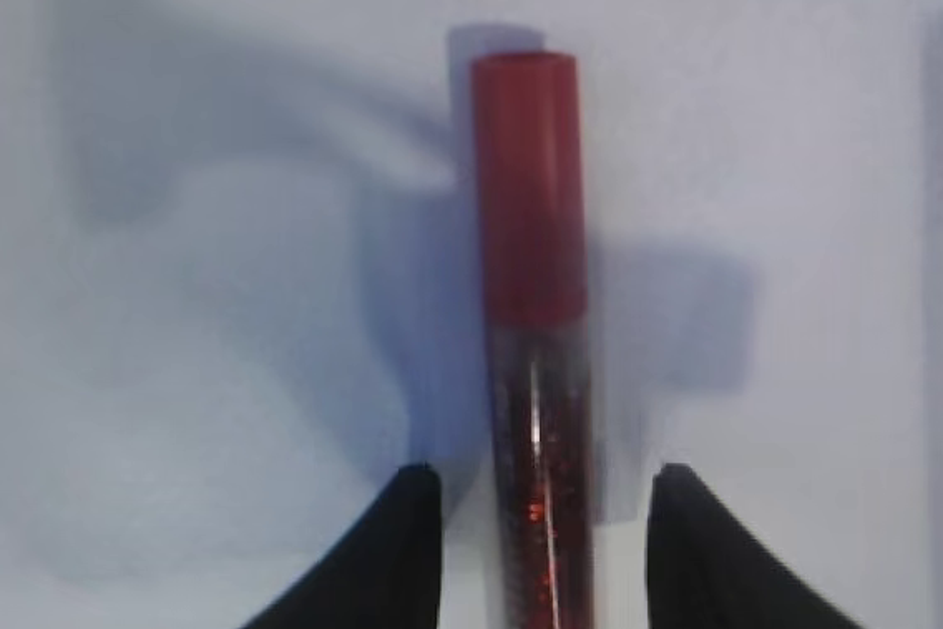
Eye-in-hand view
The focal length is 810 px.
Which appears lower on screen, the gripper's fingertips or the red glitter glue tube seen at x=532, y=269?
the gripper's fingertips
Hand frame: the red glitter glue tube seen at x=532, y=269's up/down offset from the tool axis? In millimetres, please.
up: 41
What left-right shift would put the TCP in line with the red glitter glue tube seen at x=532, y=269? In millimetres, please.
left: 2
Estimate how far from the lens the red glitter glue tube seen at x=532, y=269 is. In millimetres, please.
100
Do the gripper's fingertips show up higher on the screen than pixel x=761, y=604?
yes
